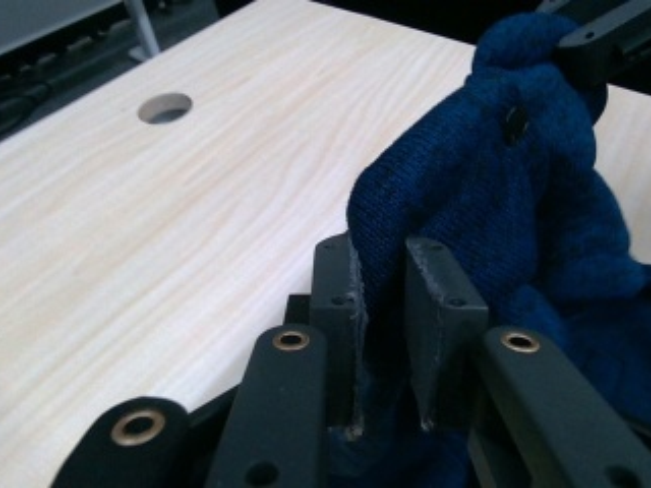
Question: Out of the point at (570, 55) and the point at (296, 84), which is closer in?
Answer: The point at (570, 55)

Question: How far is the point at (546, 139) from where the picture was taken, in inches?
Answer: ~6 inches

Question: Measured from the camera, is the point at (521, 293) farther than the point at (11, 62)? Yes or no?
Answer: No

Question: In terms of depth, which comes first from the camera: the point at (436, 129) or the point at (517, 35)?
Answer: The point at (436, 129)

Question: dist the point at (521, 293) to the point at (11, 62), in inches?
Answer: ~89 inches

